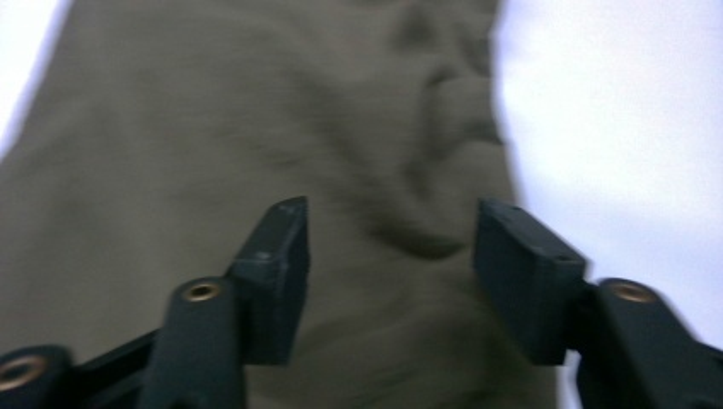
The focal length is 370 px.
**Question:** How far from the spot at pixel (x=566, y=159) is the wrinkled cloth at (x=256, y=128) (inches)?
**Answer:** Approximately 5.6 in.

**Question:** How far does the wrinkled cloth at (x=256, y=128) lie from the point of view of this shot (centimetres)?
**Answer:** 17.0 cm, roughly.

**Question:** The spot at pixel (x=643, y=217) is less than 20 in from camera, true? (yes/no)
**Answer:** yes

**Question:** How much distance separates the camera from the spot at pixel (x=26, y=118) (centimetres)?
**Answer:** 17.4 cm.

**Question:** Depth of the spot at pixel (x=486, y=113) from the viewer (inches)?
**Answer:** It's about 6.6 in away.

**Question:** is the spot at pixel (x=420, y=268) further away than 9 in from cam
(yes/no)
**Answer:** no

